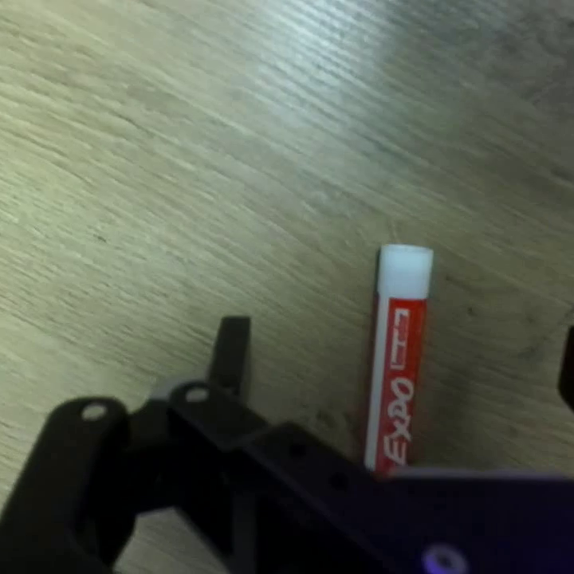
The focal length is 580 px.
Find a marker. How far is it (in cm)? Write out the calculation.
Pixel: (406, 260)
Edges: (372, 357), (420, 362)
Size in pixels = sqrt((420 - 372)**2 + (362 - 357)**2) = 48 px
Actual size ~ 1.7 cm
Depth = focal length * actual size / size in pixels = 580 * 1.7 / 48 = 20.5 cm
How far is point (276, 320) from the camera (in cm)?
22.5
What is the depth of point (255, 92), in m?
0.212
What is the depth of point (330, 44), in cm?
20.8
